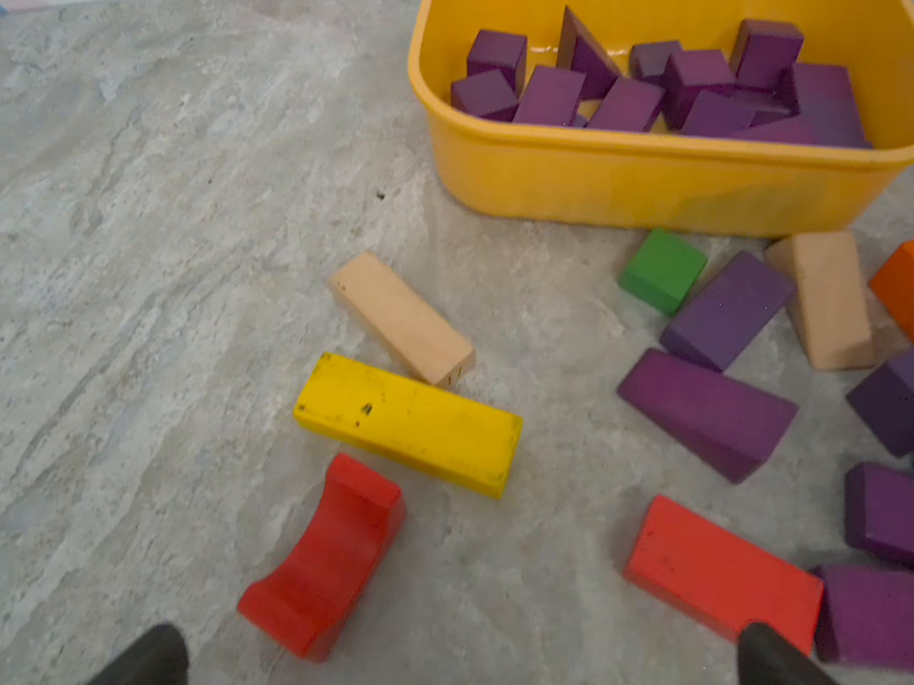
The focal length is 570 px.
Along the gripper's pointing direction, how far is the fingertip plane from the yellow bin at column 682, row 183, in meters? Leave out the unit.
0.192
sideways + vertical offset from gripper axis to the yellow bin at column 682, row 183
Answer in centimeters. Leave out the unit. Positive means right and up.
+9.8, +2.4
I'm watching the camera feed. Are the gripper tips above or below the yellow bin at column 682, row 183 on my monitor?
below
